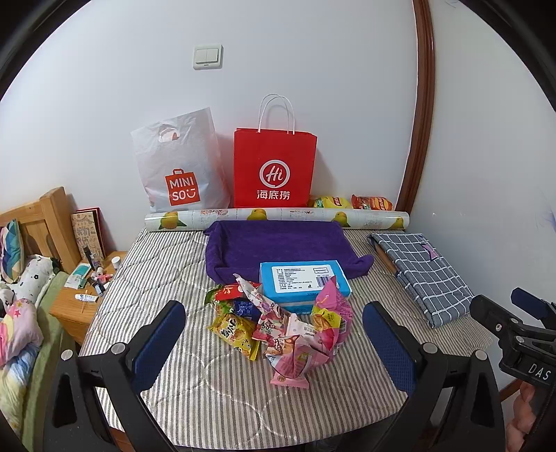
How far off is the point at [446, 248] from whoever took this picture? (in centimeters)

59.7

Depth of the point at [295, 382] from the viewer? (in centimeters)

25.2

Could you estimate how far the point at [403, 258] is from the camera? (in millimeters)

484

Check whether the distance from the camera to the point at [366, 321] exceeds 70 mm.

Yes.

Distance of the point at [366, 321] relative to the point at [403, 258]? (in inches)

18.7

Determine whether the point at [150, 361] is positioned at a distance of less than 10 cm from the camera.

Yes.

